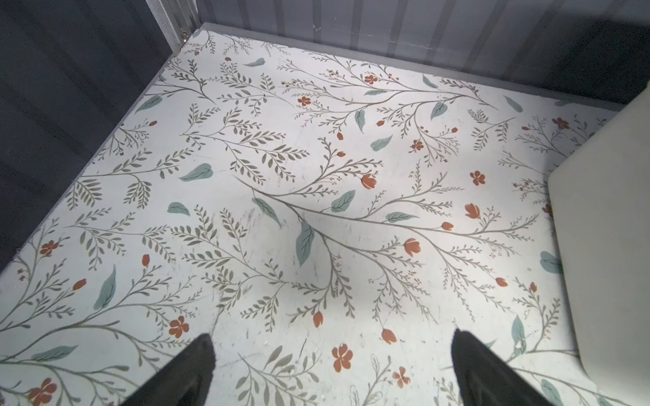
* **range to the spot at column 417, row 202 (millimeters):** 240
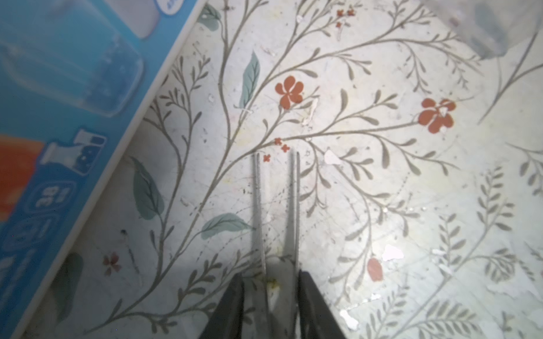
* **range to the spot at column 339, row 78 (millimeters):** 105
